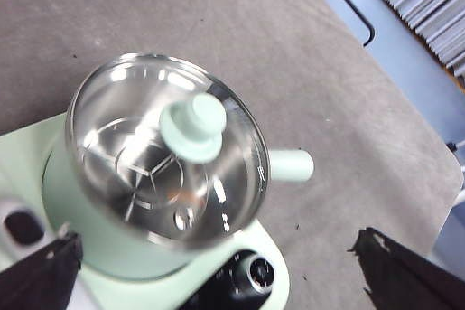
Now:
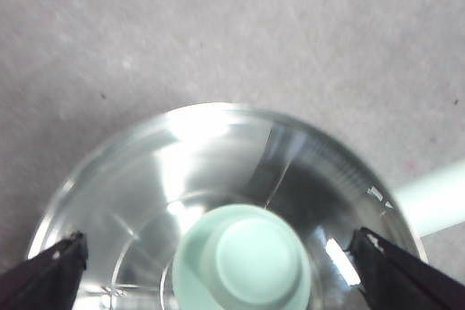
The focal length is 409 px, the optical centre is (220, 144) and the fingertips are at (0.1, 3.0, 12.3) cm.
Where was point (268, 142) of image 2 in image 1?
[209, 93]
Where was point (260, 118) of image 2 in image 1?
[208, 78]
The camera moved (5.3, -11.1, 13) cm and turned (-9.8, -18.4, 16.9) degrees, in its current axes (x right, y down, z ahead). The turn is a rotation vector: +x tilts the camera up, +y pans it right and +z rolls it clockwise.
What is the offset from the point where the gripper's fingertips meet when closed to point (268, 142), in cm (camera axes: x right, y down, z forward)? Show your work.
In image 1: (209, 93)
Lens distortion: small
With the camera's turn undone = (209, 93) rotated by (9.8, 18.4, -16.9) degrees = (318, 2)
Parallax in y = 2 - 142 = -140 px
Pixels from centre = 2 - 144 = -142 px
Depth = (focal length * move down - pixels from centre * move ahead) / parallax = (409 * (-11.1) - (-142) * 13) / (-140) = (-4539.9 - (-1846)) / (-140) = -2693.9 / (-140) = 19.2 cm
Right of the camera = (x - centre x) * depth / focal length = (268 - 220) * 19.2 / 409 = 2.3 cm
Down from the camera = (y - centre y) * depth / focal length = (142 - 144) * 19.2 / 409 = -0.1 cm
From the fingertips = (right, down, depth) - fingertips = (2.3, -0.1, 19.2) - (0.1, 3.0, 12.3) = (2.2, -3.1, 6.9) cm
Between the fingers? no
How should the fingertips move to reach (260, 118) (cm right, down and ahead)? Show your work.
In image 1: (208, 78)
Lens distortion: small
With the camera's turn undone = (208, 78) rotated by (9.8, 18.4, -16.9) degrees = (312, -13)
Parallax in y = -13 - 118 = -131 px
Pixels from centre = -13 - 144 = -157 px
Depth = (focal length * move down - pixels from centre * move ahead) / parallax = (409 * (-11.1) - (-157) * 13) / (-131) = (-4539.9 - (-2041)) / (-131) = -2498.9 / (-131) = 19.1 cm
Right of the camera = (x - centre x) * depth / focal length = (260 - 220) * 19.1 / 409 = 1.9 cm
Down from the camera = (y - centre y) * depth / focal length = (118 - 144) * 19.1 / 409 = -1.2 cm
From the fingertips = (right, down, depth) - fingertips = (1.9, -1.2, 19.1) - (0.1, 3.0, 12.3) = (1.8, -4.2, 6.8) cm
Between the fingers? no
